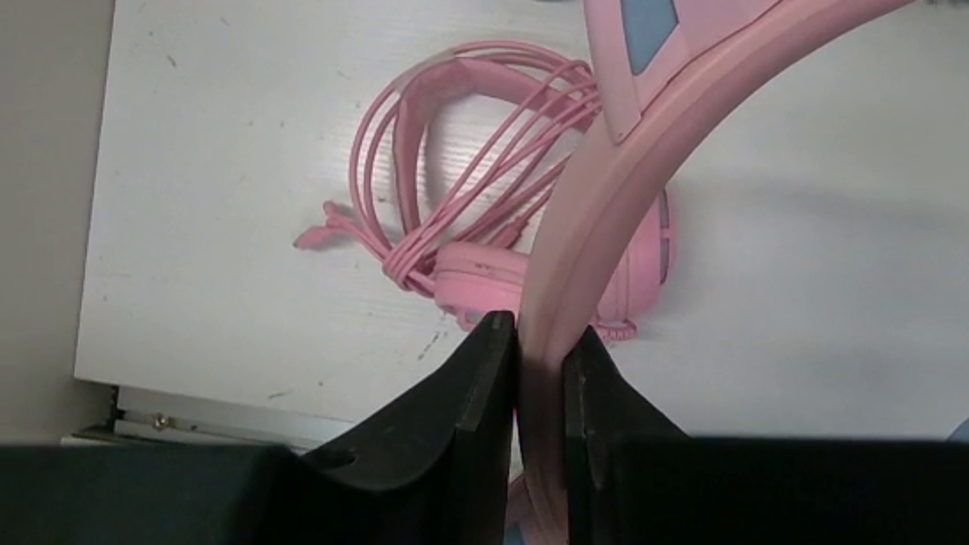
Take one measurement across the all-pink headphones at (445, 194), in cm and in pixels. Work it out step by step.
True span ≈ 18.2 cm
Endpoints: (401, 286), (519, 45)
Span in pixels = sqrt((519 - 401)^2 + (286 - 45)^2) = 268 px
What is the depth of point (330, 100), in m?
0.491
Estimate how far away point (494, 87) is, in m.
0.453
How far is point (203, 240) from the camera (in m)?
0.499
